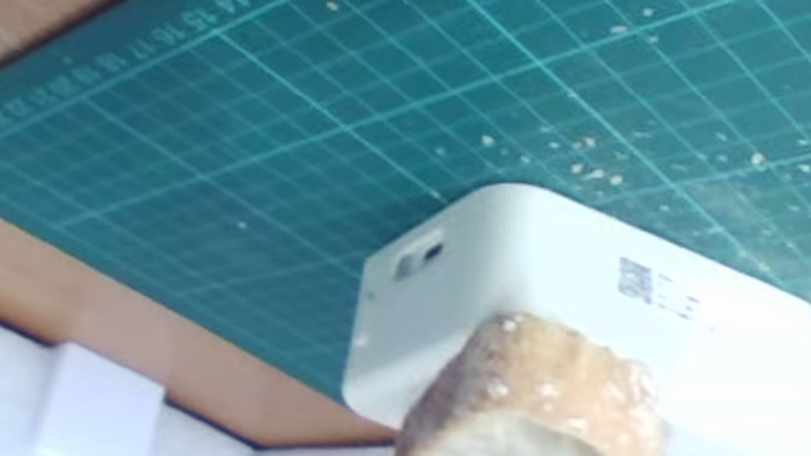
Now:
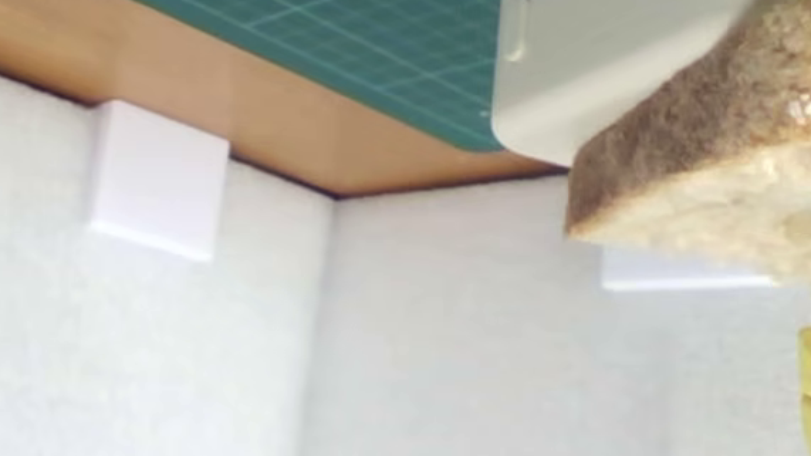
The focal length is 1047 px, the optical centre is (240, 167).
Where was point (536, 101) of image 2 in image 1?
[371, 376]
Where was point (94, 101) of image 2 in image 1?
[52, 342]
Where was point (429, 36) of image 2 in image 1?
[319, 316]
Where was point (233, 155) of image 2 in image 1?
[167, 400]
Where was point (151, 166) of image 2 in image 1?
[95, 403]
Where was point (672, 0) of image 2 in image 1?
[448, 316]
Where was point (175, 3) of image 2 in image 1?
[124, 272]
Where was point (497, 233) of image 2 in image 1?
out of view
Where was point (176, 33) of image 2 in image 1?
[125, 294]
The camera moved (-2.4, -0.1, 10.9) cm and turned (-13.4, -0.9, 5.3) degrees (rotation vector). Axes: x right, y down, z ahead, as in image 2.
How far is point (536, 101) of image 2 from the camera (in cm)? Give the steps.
In image 1: (371, 376)
Lens distortion: small
Without the rotation = (371, 376) rotated by (13.4, 0.9, -5.3) degrees = (393, 115)
Disparity in x = 393 - 536 = -143 px
Pixels from centre = 393 - 240 = 153 px
Depth = (focal length × move right - pixels from centre × move ahead) / disparity = (1047 × (-2.4) - 153 × 10.9) / (-143) = (-2512.8 - 1667.7) / (-143) = -4180.5 / (-143) = 29.2 cm
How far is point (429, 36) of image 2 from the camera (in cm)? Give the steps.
In image 1: (319, 316)
Lens distortion: small
Without the rotation = (319, 316) rotated by (13.4, 0.9, -5.3) degrees = (337, 62)
Disparity in x = 337 - 429 = -92 px
Pixels from centre = 337 - 240 = 97 px
Depth = (focal length × move right - pixels from centre × move ahead) / disparity = (1047 × (-2.4) - 97 × 10.9) / (-92) = (-2512.8 - 1057.3) / (-92) = -3570.1 / (-92) = 38.8 cm
